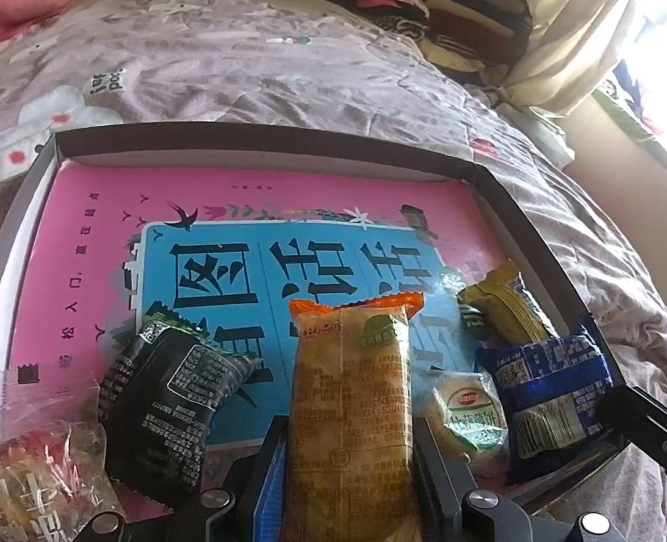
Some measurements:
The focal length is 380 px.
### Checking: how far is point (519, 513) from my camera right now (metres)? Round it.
Maybe 0.06 metres.

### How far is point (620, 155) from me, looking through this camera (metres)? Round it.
1.27 metres or so.

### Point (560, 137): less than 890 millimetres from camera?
no

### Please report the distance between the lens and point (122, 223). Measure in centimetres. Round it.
Close to 17 centimetres.

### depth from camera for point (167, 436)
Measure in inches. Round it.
Roughly 4 inches.

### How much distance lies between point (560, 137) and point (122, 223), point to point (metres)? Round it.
approx 1.54 metres

